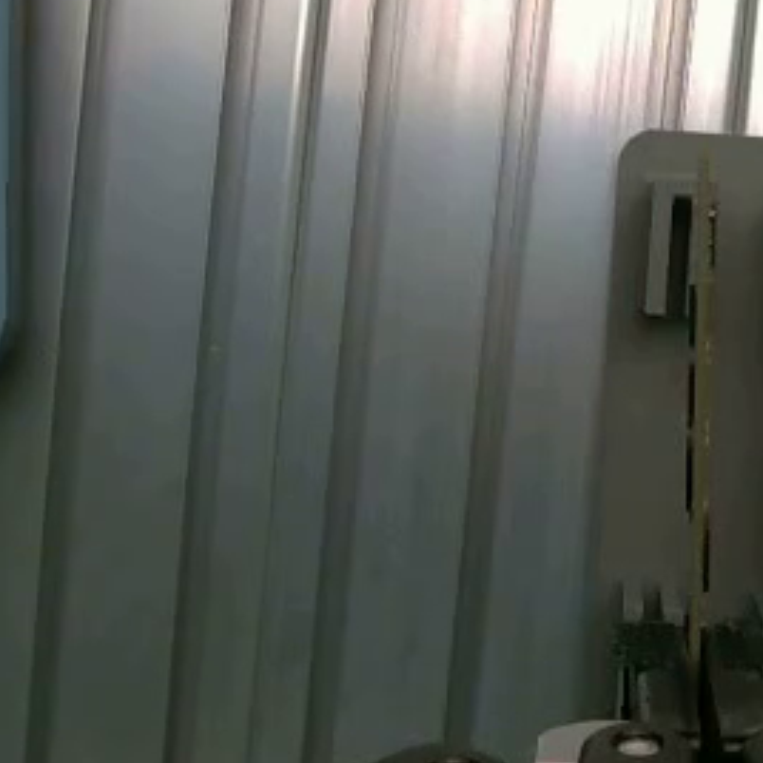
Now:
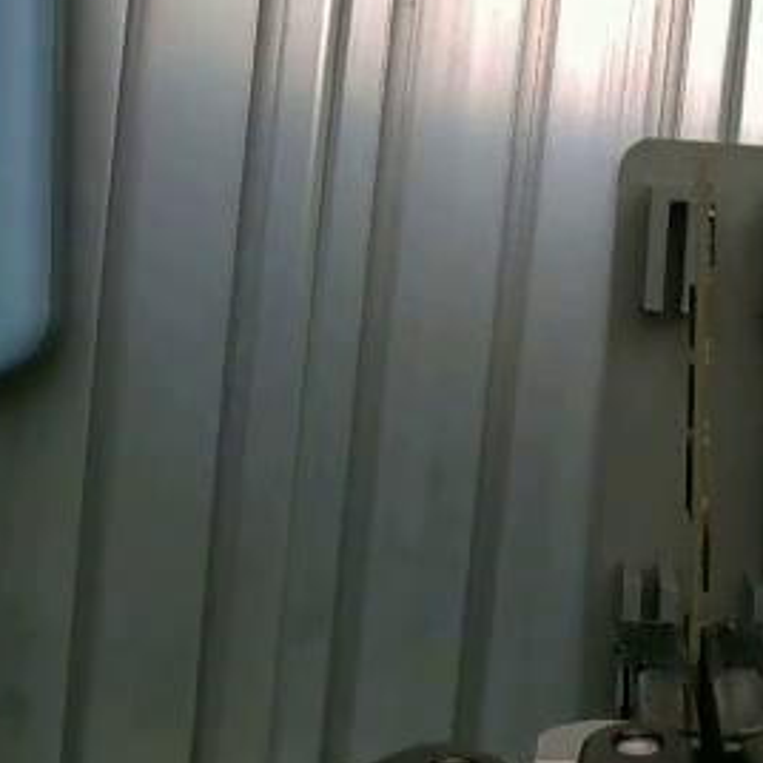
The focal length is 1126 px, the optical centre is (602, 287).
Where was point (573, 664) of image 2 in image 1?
[569, 692]
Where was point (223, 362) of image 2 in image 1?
[195, 370]
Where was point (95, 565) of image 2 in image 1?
[58, 586]
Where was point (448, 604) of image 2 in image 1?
[435, 629]
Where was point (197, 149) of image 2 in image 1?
[167, 141]
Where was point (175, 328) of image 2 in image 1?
[143, 333]
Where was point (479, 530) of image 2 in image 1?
[469, 549]
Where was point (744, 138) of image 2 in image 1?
[752, 129]
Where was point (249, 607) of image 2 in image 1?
[222, 631]
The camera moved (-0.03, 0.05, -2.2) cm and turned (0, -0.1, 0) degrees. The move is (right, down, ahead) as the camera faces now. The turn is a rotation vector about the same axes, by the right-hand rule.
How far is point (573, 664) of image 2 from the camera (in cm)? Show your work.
Match in image 1: (569, 692)
Lens distortion: small
Corrected for the turn = (569, 692) rotated by (0, 0.1, 0) degrees = (571, 692)
Shift in y = 692 - 664 = 28 px
Pixels from centre = 692 - 287 = 405 px
Depth = (focal length × move down - pixels from centre × move ahead) / shift = (1126 × 0.05 - 405 × (-2.2)) / 28 = (56.3 - (-891)) / 28 = 947.3 / 28 = 33.8 cm
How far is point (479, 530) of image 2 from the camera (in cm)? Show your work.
Match in image 1: (469, 549)
Lens distortion: small
Corrected for the turn = (469, 549) rotated by (0, 0.1, 0) degrees = (471, 549)
Shift in y = 549 - 530 = 19 px
Pixels from centre = 549 - 287 = 262 px
Depth = (focal length × move down - pixels from centre × move ahead) / shift = (1126 × 0.05 - 262 × (-2.2)) / 19 = (56.3 - (-576.4)) / 19 = 632.7 / 19 = 33.3 cm
